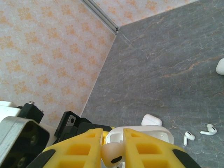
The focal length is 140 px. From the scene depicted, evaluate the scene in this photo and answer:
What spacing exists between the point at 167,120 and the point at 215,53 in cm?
22.6

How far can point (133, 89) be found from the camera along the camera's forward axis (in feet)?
1.703

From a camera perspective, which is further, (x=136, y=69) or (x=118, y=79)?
(x=118, y=79)

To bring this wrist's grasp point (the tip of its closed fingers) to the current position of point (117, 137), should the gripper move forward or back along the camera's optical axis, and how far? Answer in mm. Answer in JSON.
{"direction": "forward", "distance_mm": 31}

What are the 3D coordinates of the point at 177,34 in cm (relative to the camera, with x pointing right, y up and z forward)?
(23.0, 17.5, 49.2)

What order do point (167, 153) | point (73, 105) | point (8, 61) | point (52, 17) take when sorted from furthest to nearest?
point (73, 105)
point (52, 17)
point (8, 61)
point (167, 153)

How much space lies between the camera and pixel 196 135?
32.0cm

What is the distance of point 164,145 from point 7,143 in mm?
106

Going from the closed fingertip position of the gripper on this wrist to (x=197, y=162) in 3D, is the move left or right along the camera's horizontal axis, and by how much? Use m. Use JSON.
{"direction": "right", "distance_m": 0.183}

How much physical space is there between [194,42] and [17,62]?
67.4 cm

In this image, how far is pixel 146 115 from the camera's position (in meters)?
0.411

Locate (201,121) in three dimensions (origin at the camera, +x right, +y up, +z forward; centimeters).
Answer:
(21.2, -9.3, 32.4)

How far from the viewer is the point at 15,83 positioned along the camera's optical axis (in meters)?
0.567

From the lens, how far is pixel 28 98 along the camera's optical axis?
23.69 inches

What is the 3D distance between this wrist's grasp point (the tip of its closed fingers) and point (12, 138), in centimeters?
7.4

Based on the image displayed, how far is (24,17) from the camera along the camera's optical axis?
57.2cm

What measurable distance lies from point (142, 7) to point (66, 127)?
669 millimetres

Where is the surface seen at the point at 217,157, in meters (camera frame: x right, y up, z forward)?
(0.214, -0.153, 0.279)

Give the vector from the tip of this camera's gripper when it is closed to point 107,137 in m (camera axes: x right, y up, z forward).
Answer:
(-0.006, -0.016, 0.033)

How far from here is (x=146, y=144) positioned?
0.070 metres

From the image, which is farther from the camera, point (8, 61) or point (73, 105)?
point (73, 105)

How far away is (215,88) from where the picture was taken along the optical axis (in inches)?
13.19

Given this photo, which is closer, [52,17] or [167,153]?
[167,153]

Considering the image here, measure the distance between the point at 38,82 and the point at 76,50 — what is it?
0.249 metres

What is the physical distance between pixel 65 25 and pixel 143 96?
0.526 metres

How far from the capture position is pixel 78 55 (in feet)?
2.438

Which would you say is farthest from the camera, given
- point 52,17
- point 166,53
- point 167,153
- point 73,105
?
point 73,105
